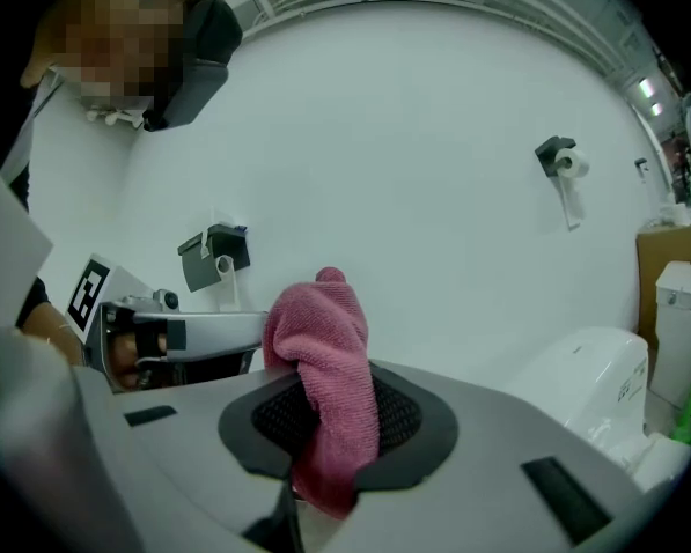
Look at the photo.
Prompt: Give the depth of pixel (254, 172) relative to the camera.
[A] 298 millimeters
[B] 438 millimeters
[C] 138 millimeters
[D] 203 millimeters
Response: B

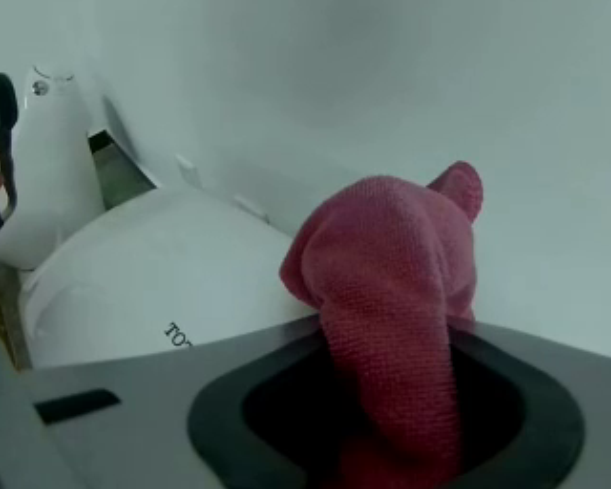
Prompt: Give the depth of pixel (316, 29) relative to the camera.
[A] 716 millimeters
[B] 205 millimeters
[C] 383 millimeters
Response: B

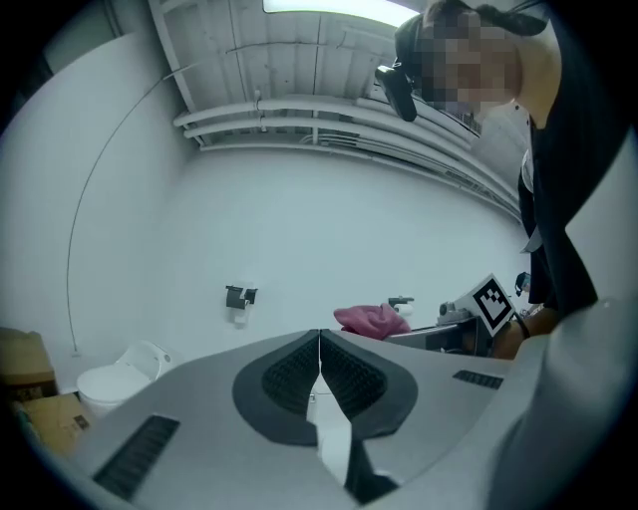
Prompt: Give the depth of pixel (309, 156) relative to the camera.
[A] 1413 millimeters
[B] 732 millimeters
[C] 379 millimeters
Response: A

